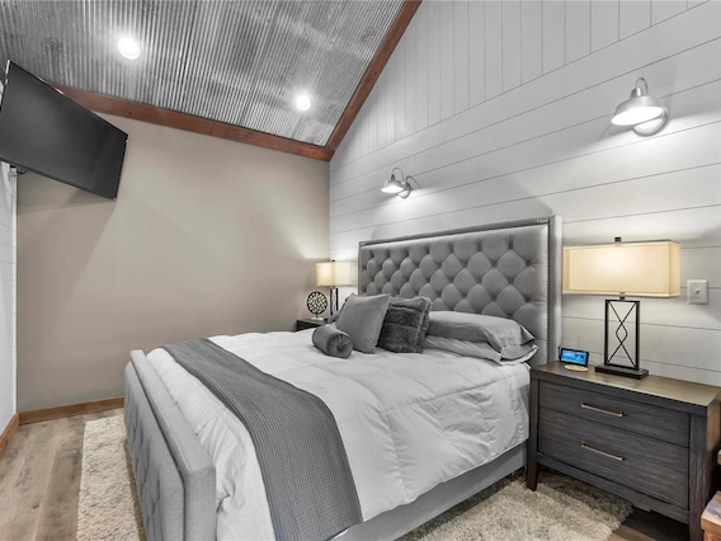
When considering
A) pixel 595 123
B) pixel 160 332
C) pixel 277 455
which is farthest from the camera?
pixel 160 332

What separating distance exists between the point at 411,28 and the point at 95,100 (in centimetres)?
295

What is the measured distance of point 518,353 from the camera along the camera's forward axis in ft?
7.76

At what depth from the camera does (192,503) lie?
3.58 feet

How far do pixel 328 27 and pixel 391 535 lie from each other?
152 inches

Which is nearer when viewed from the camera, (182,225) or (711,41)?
(711,41)

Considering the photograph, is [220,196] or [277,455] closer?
[277,455]

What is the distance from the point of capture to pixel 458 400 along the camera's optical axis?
6.10 feet

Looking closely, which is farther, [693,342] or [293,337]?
[293,337]

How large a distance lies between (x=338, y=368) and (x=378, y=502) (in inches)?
27.4

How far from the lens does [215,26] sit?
3243 mm

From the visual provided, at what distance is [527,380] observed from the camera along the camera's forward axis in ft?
7.46

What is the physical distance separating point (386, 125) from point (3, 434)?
4.02 meters

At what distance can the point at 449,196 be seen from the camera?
330 cm

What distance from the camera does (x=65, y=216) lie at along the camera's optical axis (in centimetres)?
327

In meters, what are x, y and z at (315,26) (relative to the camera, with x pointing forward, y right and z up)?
(3.48, -0.41, 2.21)

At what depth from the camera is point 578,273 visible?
6.96 ft

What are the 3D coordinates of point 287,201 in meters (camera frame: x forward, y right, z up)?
(4.49, -0.85, 0.81)

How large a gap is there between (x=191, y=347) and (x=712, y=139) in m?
3.13

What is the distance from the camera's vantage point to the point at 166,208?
3744mm

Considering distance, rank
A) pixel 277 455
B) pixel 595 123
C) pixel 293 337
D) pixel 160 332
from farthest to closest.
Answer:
1. pixel 160 332
2. pixel 293 337
3. pixel 595 123
4. pixel 277 455

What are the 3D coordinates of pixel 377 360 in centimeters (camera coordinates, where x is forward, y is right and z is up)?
(226, 10, -52)

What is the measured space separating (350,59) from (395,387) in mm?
3441
